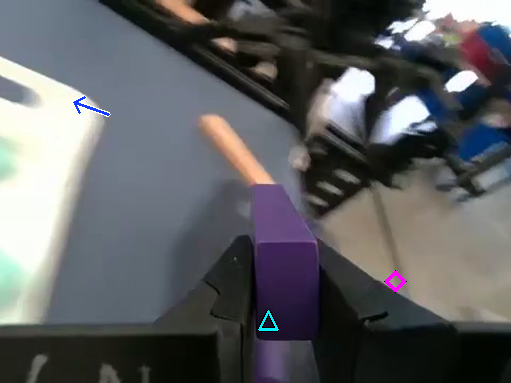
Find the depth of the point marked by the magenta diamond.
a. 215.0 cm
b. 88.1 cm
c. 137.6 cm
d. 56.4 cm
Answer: a.
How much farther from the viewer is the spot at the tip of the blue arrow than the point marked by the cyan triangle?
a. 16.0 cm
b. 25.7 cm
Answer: a.
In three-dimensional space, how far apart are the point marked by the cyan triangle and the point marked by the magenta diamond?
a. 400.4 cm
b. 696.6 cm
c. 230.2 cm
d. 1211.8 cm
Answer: c.
